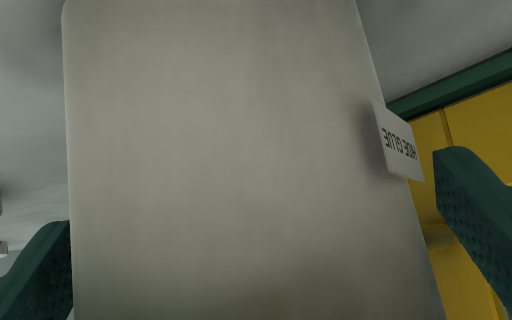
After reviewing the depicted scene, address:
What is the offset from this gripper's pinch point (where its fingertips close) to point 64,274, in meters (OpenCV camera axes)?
(-0.054, 0.016, -0.011)

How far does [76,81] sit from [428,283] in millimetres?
91

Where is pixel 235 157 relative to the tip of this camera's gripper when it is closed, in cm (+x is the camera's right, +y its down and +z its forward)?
(-0.3, -1.7, -5.9)

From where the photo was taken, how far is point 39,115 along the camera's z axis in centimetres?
20.6

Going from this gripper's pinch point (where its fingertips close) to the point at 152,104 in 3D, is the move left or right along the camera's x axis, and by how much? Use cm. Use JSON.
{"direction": "left", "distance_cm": 2.0}

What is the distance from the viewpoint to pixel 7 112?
0.197 metres

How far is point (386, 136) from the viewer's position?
104mm

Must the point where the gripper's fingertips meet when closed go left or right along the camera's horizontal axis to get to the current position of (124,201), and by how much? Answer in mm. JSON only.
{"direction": "left", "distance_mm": 25}

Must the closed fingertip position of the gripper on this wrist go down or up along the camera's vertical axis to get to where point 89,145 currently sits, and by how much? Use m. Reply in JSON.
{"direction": "up", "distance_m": 0.020}

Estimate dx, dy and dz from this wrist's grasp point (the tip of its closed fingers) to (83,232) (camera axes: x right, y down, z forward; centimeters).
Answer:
(-3.6, -0.1, -4.6)

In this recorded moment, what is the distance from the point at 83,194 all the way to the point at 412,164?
0.255 ft

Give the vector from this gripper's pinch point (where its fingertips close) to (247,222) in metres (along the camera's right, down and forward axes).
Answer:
(-0.001, -0.005, -0.062)

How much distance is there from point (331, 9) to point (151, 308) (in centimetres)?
7.6

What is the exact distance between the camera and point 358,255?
9.3cm

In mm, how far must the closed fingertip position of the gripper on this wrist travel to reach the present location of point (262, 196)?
61

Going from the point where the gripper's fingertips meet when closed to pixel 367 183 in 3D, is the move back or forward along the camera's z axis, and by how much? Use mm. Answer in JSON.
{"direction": "back", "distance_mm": 51}

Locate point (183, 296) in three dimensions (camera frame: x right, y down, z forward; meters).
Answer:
(-0.013, 0.025, 0.088)

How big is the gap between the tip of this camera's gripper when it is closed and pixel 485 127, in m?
0.132

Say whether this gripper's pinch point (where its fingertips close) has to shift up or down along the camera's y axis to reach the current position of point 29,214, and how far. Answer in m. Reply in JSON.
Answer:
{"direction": "down", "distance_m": 0.030}

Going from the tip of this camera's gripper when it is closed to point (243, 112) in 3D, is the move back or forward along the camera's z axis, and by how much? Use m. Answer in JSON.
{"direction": "back", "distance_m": 0.056}
